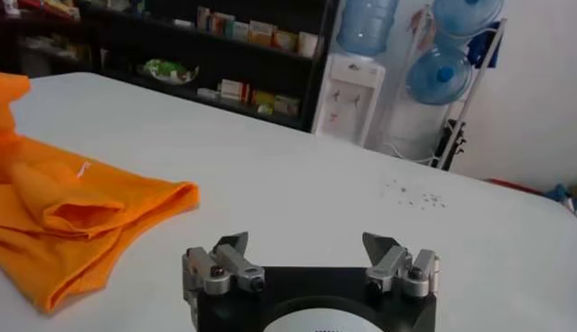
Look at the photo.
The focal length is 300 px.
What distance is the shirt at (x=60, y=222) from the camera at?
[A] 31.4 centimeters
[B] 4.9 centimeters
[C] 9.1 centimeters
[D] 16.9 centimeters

A

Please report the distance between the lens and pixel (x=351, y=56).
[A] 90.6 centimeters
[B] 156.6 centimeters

B

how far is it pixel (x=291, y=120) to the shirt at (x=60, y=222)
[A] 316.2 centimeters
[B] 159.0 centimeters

B

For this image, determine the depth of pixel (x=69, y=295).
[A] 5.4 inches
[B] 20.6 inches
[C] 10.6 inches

C

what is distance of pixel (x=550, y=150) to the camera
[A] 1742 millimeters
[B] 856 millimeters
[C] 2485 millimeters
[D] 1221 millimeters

A

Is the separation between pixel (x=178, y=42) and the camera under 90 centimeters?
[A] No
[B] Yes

A

